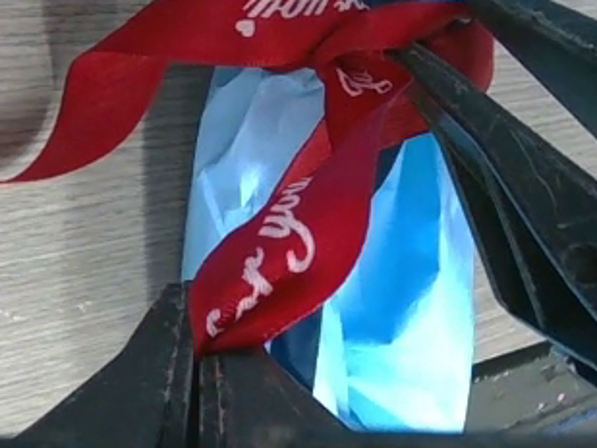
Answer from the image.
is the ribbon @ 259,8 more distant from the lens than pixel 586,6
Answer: Nope
